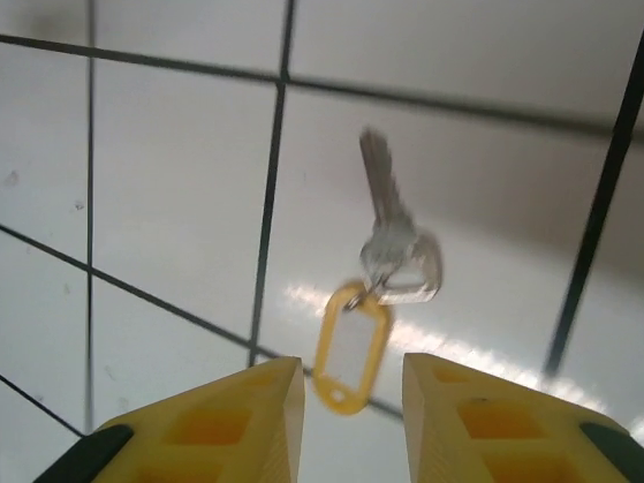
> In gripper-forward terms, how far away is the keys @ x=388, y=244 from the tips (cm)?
5.5cm in the pointing direction.
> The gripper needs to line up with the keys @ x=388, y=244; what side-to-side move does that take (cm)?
For the keys @ x=388, y=244: 1.2cm to the right.
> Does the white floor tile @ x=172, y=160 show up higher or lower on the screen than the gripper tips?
The white floor tile @ x=172, y=160 is higher in the camera image.
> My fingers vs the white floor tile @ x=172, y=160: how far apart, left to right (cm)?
Just about 7.0cm to the left.
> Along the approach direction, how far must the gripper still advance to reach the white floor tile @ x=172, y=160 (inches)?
About 4.0in, forward only.
